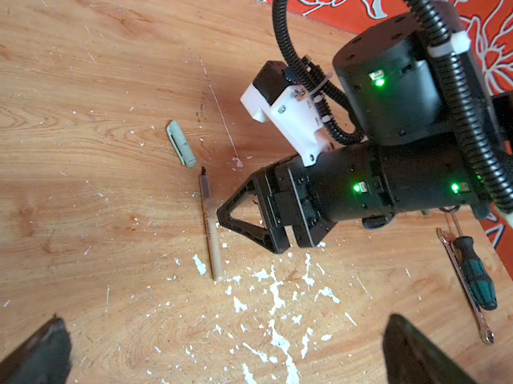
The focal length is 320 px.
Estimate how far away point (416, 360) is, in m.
0.073
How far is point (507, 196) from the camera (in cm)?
17.1
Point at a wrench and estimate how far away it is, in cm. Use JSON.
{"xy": [487, 335], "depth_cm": 47.1}
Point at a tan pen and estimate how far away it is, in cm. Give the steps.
Location: (205, 186)
Edge pixels: (201, 171), (219, 281)
Apparent span = sqrt((219 - 201)**2 + (281 - 171)**2) = 111 px
True span ~ 11.8 cm
Depth = focal length * true span / apparent span = 320 * 11.8 / 111 = 34.0 cm
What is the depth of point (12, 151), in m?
0.300
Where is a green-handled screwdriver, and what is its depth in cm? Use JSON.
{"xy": [481, 284], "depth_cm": 49.7}
